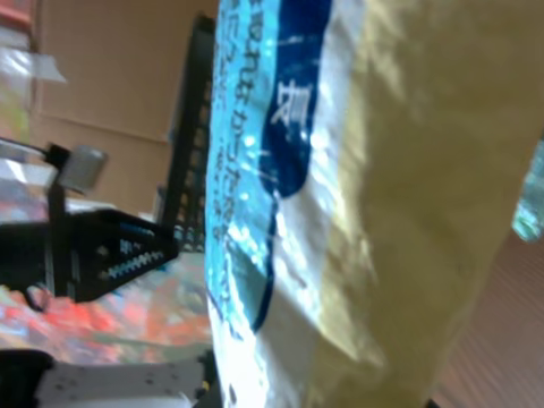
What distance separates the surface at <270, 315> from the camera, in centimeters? 6.6 centimeters
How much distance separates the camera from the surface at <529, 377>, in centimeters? 23.5 centimeters
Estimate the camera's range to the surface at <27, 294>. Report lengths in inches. 13.5 inches
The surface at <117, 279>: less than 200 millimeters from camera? nope
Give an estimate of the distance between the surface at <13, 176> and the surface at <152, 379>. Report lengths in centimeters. 69.7 centimeters
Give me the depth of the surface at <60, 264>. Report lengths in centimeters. 30.8 centimeters
